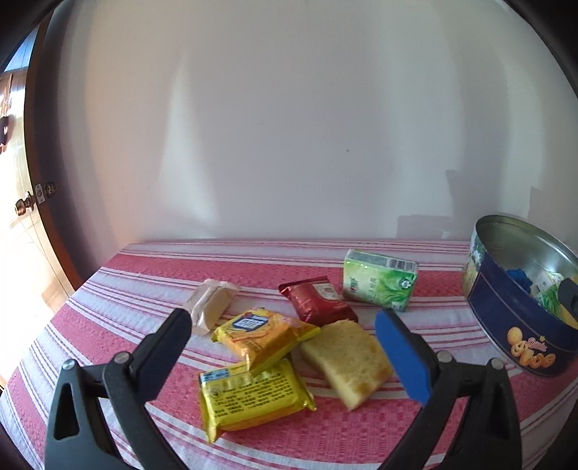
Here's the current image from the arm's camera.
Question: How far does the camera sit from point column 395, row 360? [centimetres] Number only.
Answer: 7.9

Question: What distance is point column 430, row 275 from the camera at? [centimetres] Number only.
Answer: 23.8

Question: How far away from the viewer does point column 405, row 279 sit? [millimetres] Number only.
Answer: 176

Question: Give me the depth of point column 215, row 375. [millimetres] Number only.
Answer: 140

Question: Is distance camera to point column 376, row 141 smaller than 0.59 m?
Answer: yes

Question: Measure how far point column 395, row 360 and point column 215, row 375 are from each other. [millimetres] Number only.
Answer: 126

